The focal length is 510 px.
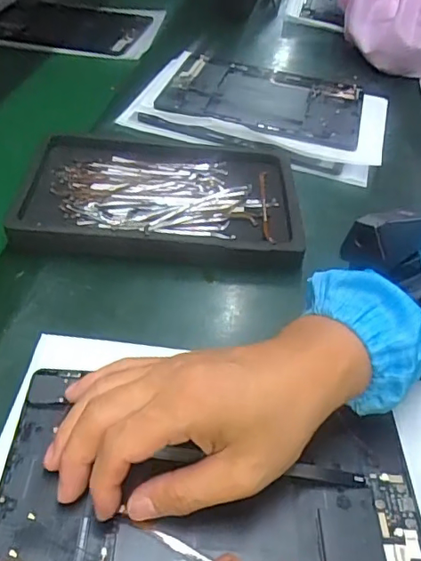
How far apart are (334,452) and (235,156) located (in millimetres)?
321

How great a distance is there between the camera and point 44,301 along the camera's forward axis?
0.385 m

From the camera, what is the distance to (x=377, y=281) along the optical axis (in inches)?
12.28

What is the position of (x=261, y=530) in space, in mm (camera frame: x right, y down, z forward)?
(28, 137, 284)

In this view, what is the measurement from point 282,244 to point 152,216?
114mm

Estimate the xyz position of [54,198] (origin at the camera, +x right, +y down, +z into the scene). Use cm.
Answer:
(-13.5, -7.1, 44.4)

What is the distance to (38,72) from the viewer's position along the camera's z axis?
78.1 centimetres

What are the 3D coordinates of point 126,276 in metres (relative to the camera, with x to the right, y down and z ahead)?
(-0.067, -0.004, 0.414)

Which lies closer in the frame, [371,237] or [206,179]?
[371,237]

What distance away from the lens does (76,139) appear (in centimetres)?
50.3

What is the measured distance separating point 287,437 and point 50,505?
13.4cm

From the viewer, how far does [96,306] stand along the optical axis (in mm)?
391

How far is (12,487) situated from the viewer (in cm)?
28.8

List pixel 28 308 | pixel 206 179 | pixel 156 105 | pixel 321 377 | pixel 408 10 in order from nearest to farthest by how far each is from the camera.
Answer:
pixel 321 377 → pixel 28 308 → pixel 206 179 → pixel 156 105 → pixel 408 10

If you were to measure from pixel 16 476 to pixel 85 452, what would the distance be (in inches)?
2.15

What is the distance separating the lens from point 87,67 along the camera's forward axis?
2.450 feet

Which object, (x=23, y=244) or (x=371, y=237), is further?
(x=23, y=244)

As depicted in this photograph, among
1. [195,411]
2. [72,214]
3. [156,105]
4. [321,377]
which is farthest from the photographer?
[156,105]

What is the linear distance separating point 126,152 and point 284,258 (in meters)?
0.205

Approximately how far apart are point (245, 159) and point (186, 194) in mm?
97

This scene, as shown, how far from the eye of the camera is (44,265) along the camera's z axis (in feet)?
1.342

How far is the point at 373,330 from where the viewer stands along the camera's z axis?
30.5 centimetres

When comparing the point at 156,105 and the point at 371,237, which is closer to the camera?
the point at 371,237
